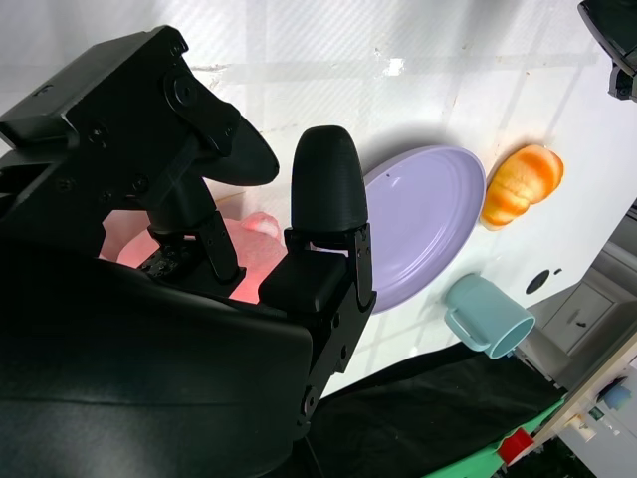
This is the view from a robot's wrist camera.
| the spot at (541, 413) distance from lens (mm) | 1014 |
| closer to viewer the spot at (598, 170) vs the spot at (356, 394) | spot at (598, 170) |
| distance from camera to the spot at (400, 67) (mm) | 288 |
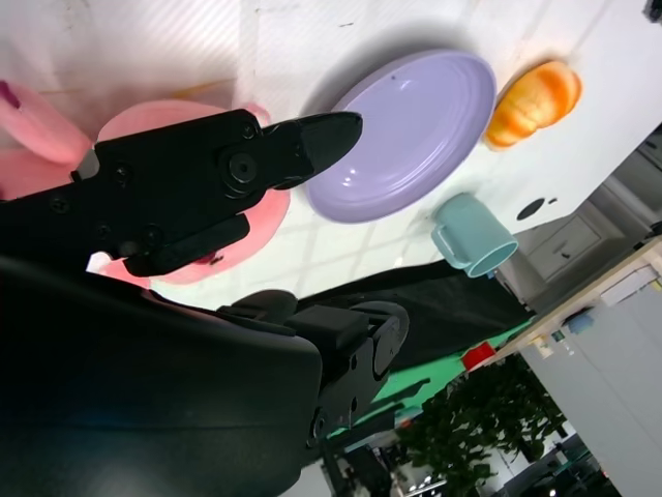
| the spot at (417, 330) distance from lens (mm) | 1007 |
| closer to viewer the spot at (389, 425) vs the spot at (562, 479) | spot at (389, 425) |
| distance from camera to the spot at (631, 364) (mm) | 2033 |
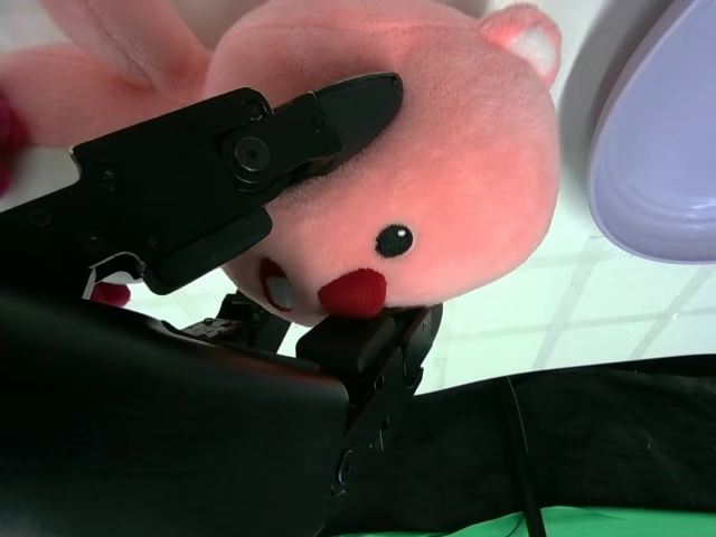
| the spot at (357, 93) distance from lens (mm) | 94 |
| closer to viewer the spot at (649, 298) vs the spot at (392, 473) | spot at (649, 298) |
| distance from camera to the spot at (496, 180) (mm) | 116 |
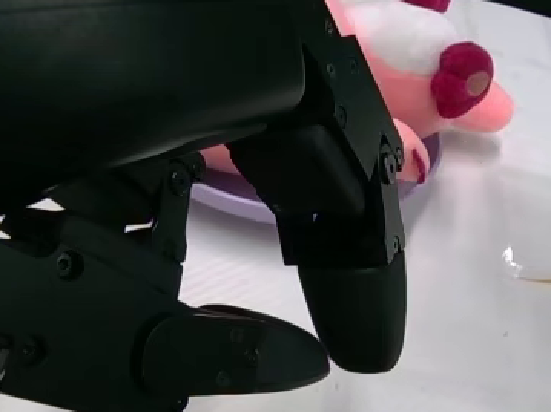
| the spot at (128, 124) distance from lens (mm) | 71 |
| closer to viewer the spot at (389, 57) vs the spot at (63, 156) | spot at (63, 156) |
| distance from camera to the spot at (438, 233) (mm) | 342 |
